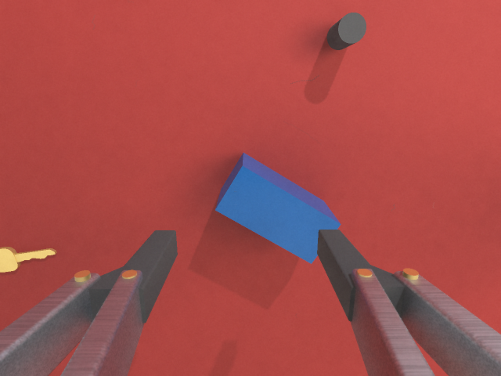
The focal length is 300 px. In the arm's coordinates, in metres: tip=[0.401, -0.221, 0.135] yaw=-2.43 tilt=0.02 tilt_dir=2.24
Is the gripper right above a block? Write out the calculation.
Block: pixel (275, 207)
Going straight down, the gripper lands at: (247, 208)
Gap right in the image ≈ 0.016 m
Gap up in the image ≈ 0.000 m
Image right, in the arm's axes = (cos(yaw), sin(yaw)) = (cos(-2.43), sin(-2.43)) = (-0.757, -0.653)
Image up, in the arm's axes = (-sin(yaw), cos(yaw)) = (0.653, -0.757)
Move = gap right × image right + gap up × image up = 0.016 × (-0.757, -0.653) + 0.000 × (0.653, -0.757) = (-0.012, -0.010) m
Target = tip + move = (0.401, -0.221) + (-0.012, -0.010) = (0.389, -0.231) m
Distance to move = √((-0.012)² + (-0.010)²) = 0.016 m
Lined up (within 0.02 m)? 0.016 < 0.02, so yes
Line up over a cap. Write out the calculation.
Cap: pixel (347, 31)
Going straight down, the gripper lands at: (247, 208)
Gap right in the image ≈ 0.057 m
Gap up in the image ≈ 0.100 m
Image right, in the arm's axes = (cos(yaw), sin(yaw)) = (cos(-2.43), sin(-2.43)) = (-0.757, -0.653)
Image up, in the arm's axes = (-sin(yaw), cos(yaw)) = (0.653, -0.757)
Move = gap right × image right + gap up × image up = 0.057 × (-0.757, -0.653) + 0.100 × (0.653, -0.757) = (0.022, -0.113) m
Target = tip + move = (0.401, -0.221) + (0.022, -0.113) = (0.423, -0.334) m
Distance to move = √(0.022² + (-0.113)²) = 0.115 m
Lined up before the move (within 0.02 m)? 0.115 ≥ 0.02, so no
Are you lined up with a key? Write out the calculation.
Key: pixel (15, 258)
Going straight down, the gripper lands at: (247, 208)
Gap right in the image ≈ -0.182 m
Gap up in the image ≈ -0.057 m
Image right, in the arm's axes = (cos(yaw), sin(yaw)) = (cos(-2.43), sin(-2.43)) = (-0.757, -0.653)
Image up, in the arm's axes = (-sin(yaw), cos(yaw)) = (0.653, -0.757)
Move = gap right × image right + gap up × image up = -0.182 × (-0.757, -0.653) + (-0.057) × (0.653, -0.757) = (0.101, 0.162) m
Target = tip + move = (0.401, -0.221) + (0.101, 0.162) = (0.502, -0.059) m
Distance to move = √(0.101² + 0.162²) = 0.191 m
Lined up (within 0.02 m)? 0.191 ≥ 0.02, so no
